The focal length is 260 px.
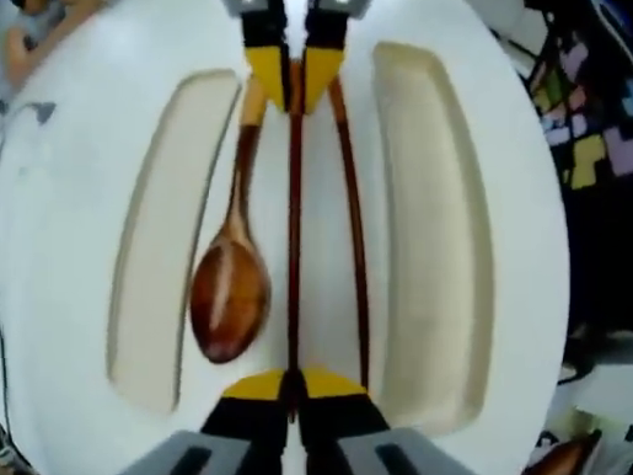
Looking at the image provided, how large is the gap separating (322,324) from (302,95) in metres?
0.13

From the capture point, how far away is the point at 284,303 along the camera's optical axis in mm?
124

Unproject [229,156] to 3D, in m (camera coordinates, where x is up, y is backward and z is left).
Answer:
(0.050, -0.145, 0.052)

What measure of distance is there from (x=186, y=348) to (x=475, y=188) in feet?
0.64

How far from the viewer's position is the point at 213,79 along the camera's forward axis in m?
0.16

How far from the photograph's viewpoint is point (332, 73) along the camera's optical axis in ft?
0.41

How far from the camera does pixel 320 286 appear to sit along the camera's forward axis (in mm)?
127

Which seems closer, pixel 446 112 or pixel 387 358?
pixel 387 358

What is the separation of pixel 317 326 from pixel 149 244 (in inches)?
4.34

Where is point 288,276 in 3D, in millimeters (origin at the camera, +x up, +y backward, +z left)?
(-19, -128, 14)

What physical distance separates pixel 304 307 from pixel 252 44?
14.4 cm

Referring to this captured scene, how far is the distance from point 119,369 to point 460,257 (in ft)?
0.72

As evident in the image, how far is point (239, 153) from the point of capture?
0.14 meters

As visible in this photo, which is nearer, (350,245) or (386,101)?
(350,245)

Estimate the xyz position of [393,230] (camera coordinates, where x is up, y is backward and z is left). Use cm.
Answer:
(0.4, -13.3, -4.1)

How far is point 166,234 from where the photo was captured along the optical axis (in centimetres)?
13.3

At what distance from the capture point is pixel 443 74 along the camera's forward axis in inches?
5.85

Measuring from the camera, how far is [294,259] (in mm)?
123

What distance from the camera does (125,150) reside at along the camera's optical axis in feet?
0.49

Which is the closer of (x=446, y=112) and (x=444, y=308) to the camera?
(x=444, y=308)

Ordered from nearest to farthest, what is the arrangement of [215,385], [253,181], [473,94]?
[215,385] < [253,181] < [473,94]

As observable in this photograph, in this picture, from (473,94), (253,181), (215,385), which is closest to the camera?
(215,385)

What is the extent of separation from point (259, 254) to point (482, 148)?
0.17 metres
